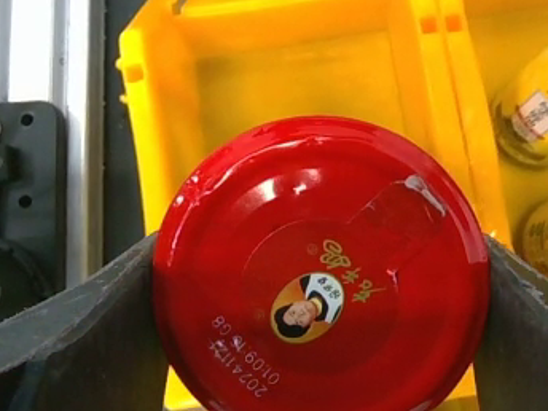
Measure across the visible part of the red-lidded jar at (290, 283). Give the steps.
Physical span ≈ 6.3 cm
Endpoints: (155, 283), (488, 283)
Apparent span = 488 - 155 = 333 px
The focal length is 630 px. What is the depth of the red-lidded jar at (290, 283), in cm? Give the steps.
Depth = focal length · physical span / apparent span = 630 · 6.3 / 333 = 11.9 cm
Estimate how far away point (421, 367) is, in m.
0.116
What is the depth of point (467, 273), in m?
0.116
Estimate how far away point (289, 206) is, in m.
0.113
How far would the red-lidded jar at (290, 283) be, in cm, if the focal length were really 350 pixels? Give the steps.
Depth = focal length · physical span / apparent span = 350 · 6.3 / 333 = 6.6 cm
